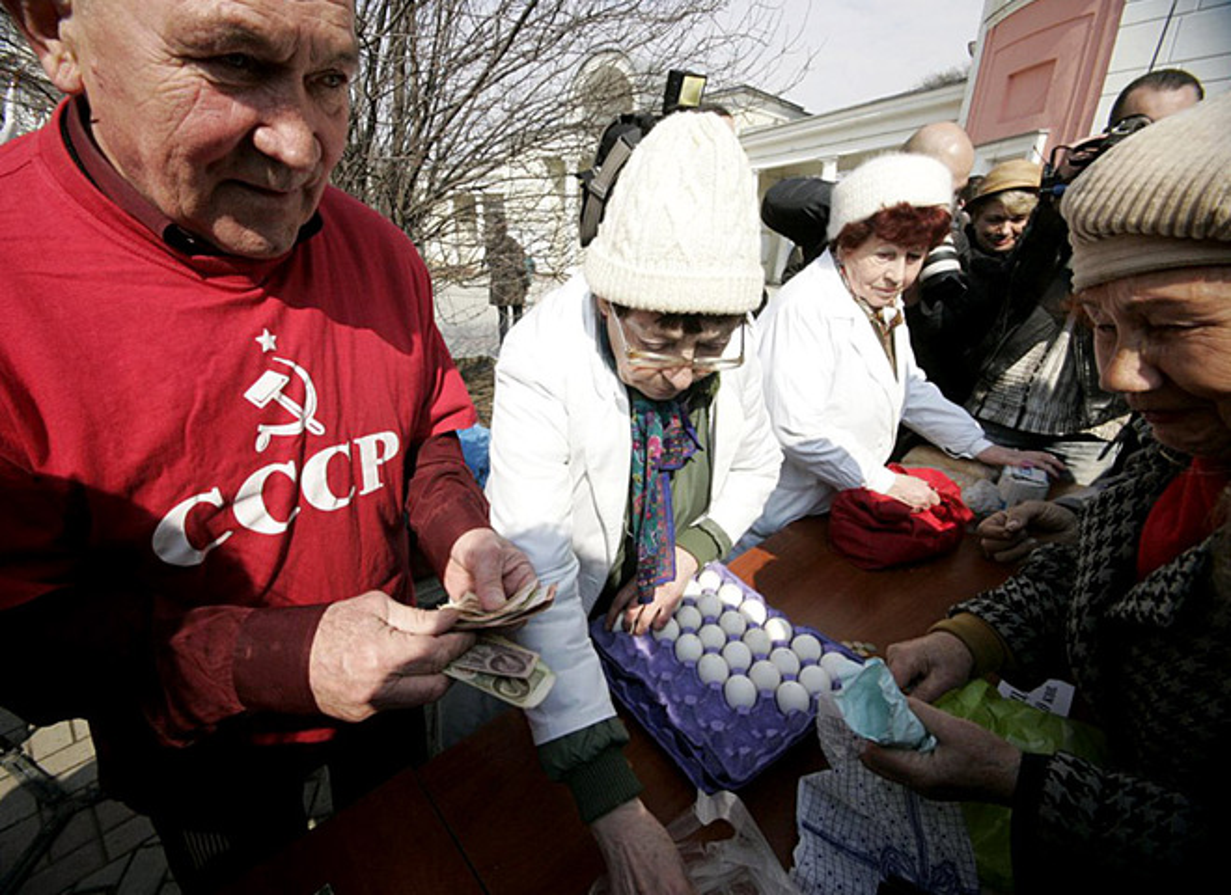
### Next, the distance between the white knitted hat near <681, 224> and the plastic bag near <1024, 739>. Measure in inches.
Approximately 24.9 in.

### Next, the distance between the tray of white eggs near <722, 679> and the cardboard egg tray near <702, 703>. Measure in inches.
Approximately 1.6 in.

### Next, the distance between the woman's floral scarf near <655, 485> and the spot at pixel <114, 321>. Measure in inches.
Approximately 23.6 in.

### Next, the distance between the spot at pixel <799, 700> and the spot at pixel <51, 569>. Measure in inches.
Approximately 28.2 in.

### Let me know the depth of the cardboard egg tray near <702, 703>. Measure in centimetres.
Approximately 75.2 cm.

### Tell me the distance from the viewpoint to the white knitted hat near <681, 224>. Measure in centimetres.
Approximately 70.6 cm.

